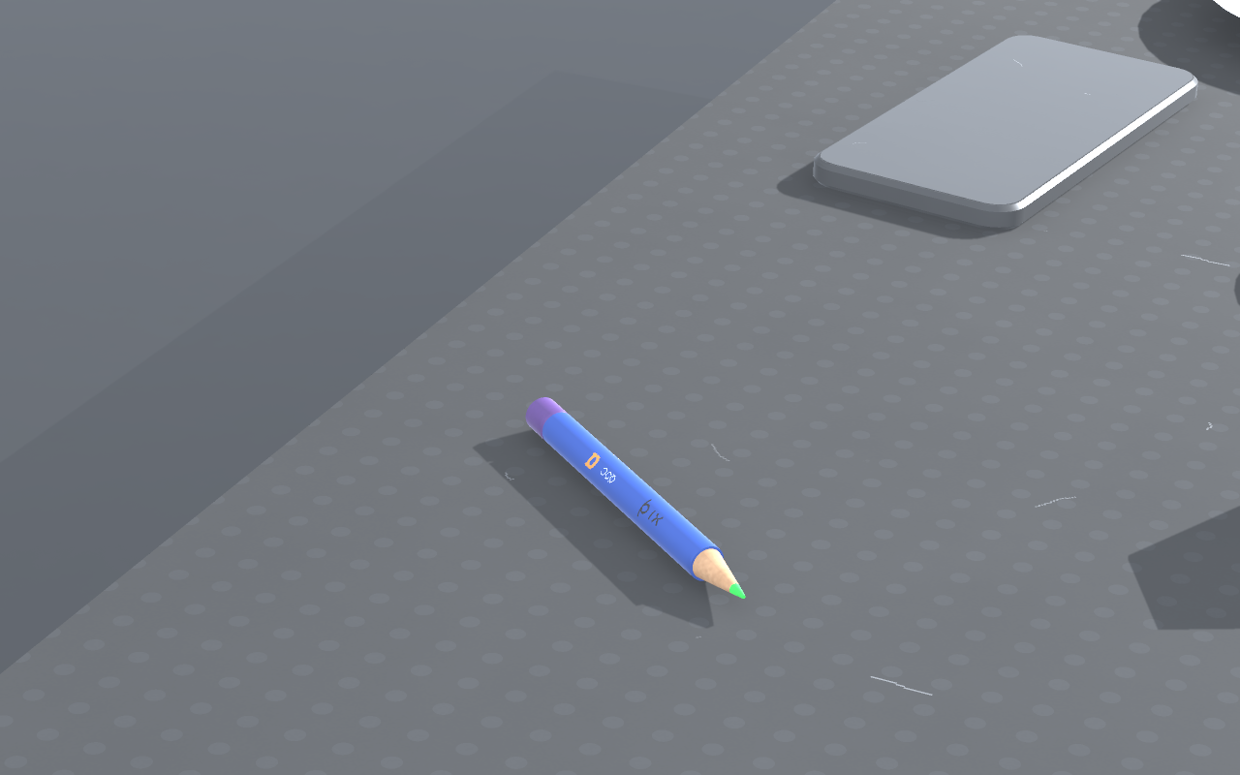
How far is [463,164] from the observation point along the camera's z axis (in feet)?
11.088

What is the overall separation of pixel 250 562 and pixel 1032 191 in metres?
0.311

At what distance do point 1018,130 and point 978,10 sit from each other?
0.141 meters

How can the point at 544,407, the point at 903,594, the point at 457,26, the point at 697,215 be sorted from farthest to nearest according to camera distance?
the point at 457,26 → the point at 697,215 → the point at 544,407 → the point at 903,594

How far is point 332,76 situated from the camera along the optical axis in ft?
11.885

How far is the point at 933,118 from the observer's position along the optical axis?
971mm

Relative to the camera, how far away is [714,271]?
0.878 metres

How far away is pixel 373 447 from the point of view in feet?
2.539

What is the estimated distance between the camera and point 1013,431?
2.593ft

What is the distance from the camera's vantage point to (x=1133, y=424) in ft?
2.610

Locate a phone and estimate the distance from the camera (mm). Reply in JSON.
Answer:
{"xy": [1006, 132], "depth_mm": 962}

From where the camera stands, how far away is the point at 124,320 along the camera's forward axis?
2.990 meters

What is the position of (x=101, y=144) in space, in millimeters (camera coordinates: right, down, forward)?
(-591, -276, 3406)

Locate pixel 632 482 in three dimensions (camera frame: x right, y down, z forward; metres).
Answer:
(0.003, 0.024, 0.740)

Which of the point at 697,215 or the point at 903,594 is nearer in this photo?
the point at 903,594

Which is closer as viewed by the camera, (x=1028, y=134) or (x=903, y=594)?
(x=903, y=594)

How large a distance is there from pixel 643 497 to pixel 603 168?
266.0 cm

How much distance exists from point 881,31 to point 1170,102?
122mm
